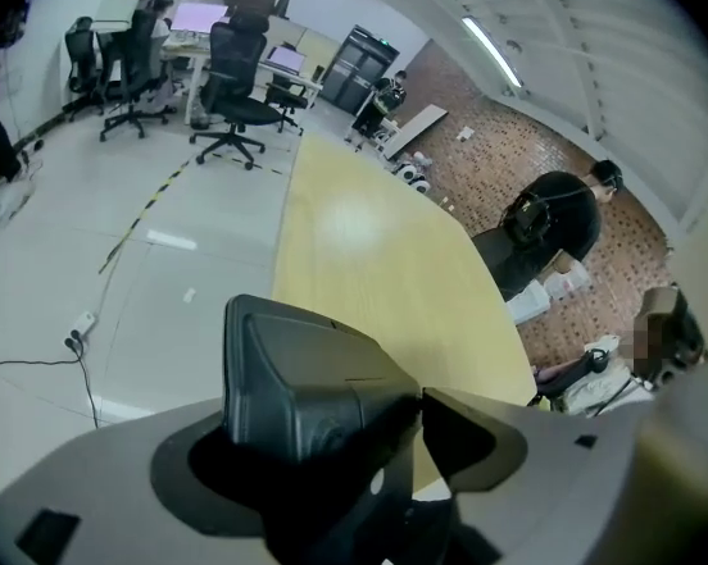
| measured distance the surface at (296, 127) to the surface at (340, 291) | 328.0 cm. |
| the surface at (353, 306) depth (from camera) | 18.1 cm. |
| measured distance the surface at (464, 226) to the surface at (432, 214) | 292.7 cm. |
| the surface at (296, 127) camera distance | 238.9 cm. |
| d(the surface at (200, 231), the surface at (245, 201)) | 40.6 cm. |
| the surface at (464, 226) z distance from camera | 289.0 cm. |
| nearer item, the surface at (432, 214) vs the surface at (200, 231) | The surface at (432, 214). |
